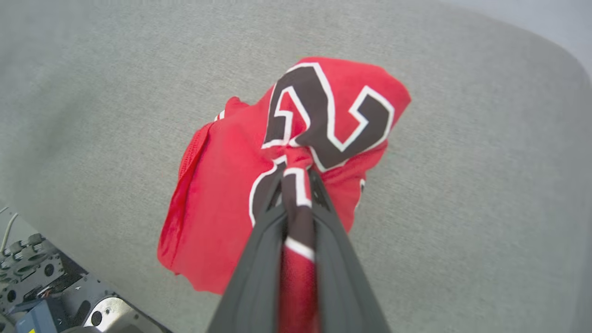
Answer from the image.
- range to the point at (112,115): 27.1 cm
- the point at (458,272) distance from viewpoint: 20.4 cm
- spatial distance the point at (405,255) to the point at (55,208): 39.3 cm
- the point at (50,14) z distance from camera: 34.2 cm
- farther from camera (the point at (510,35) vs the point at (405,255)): the point at (510,35)
